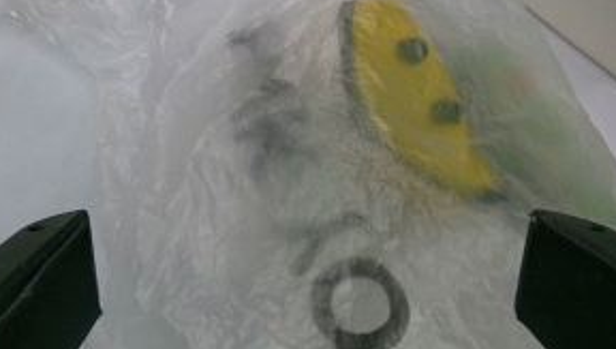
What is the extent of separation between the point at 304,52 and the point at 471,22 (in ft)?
0.369

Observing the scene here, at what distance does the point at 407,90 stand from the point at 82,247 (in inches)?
8.56

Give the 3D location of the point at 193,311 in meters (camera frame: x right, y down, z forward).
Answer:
(-0.049, 0.059, 0.192)

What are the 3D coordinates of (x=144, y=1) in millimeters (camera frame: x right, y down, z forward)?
(-102, -108, 285)

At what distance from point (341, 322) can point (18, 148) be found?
0.587 ft

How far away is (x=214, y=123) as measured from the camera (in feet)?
0.800

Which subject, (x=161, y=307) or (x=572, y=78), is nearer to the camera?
(x=161, y=307)

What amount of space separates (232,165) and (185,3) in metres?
0.123

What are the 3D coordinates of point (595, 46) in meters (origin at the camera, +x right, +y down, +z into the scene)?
(0.172, -0.077, 0.303)

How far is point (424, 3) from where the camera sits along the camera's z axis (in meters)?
0.315

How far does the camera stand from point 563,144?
0.272 m

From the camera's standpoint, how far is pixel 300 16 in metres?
0.295

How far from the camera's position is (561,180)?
0.259 meters

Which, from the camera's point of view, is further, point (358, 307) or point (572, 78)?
point (572, 78)

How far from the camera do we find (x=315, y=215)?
0.224 meters

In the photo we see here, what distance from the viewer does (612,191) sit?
0.262 metres

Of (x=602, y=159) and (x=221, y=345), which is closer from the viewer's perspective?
(x=221, y=345)

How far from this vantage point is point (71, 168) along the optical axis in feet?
0.722

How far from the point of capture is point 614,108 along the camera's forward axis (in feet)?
0.964

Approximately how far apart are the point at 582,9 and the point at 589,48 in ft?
0.081

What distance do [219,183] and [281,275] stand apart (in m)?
0.055
